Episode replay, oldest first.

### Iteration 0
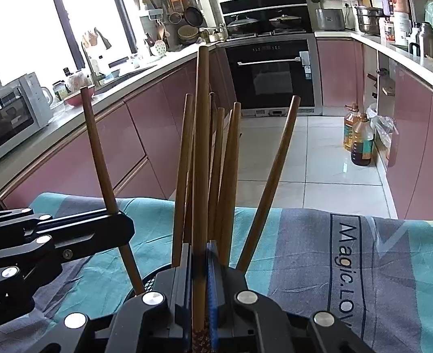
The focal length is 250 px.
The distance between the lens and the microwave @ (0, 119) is 63.3 centimeters.

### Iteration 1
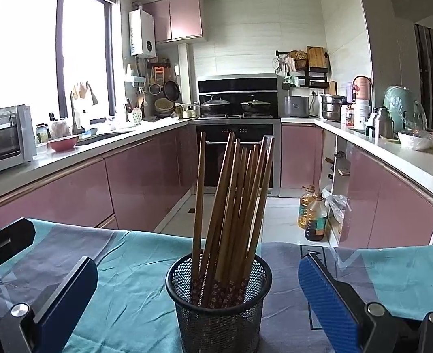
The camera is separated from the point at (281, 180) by 239.9 centimeters.
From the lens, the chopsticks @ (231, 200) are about 24.2 centimeters away.

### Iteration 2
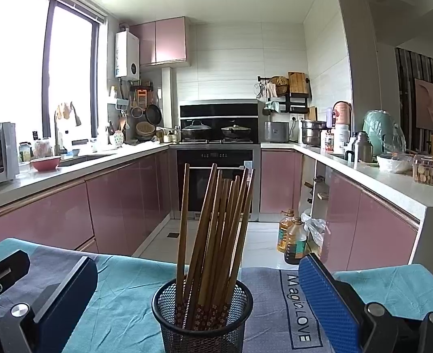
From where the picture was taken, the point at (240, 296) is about 21.5 centimeters away.
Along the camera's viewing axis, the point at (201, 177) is 244.5 centimeters out.
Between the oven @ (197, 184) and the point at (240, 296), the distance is 226.0 centimeters.
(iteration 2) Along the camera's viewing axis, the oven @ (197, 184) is 246.5 centimeters out.
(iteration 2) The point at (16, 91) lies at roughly 118.0 centimeters from the camera.
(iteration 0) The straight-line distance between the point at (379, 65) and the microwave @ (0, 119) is 190.1 centimeters.
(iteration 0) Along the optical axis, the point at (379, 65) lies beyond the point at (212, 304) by 107.7 centimeters.
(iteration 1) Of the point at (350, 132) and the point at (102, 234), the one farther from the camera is the point at (350, 132).
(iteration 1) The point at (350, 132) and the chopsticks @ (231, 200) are 127.3 centimeters apart.
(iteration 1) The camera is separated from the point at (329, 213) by 165.2 centimeters.
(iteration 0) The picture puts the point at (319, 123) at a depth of 203.8 centimeters.
